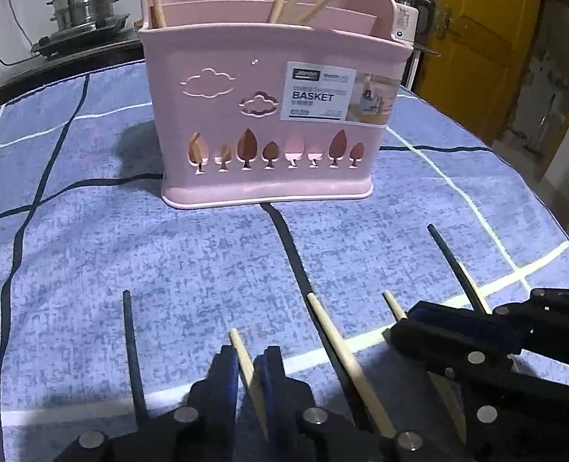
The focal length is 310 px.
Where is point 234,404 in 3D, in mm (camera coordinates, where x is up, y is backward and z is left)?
(-53, -82, 15)

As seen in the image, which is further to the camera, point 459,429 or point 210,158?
point 210,158

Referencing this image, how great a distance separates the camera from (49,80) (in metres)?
0.76

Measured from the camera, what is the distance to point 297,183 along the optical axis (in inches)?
7.67

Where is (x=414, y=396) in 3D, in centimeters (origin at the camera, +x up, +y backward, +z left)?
(-7.2, -11.5, -6.1)

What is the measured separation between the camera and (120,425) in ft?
0.30

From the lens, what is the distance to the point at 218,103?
0.15m

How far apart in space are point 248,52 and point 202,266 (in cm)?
11.0

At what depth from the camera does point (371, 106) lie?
0.543 ft

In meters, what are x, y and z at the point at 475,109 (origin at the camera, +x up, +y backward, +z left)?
(0.744, -1.441, -1.116)

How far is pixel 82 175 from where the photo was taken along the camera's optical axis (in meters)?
0.20

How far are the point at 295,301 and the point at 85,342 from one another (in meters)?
0.10

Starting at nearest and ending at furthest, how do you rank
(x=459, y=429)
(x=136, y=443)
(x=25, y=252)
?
(x=136, y=443), (x=459, y=429), (x=25, y=252)

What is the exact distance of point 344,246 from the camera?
0.17m

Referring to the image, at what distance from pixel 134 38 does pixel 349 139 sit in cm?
100.5

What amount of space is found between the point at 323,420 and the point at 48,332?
131 millimetres

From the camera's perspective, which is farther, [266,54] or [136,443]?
[266,54]

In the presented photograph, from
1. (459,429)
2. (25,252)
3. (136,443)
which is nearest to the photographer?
(136,443)

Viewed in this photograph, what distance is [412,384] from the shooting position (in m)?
0.12

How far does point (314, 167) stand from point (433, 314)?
11.2 cm

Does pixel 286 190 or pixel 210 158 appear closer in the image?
pixel 210 158

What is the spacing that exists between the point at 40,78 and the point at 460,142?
4.019 ft

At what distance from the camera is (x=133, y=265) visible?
0.472 feet
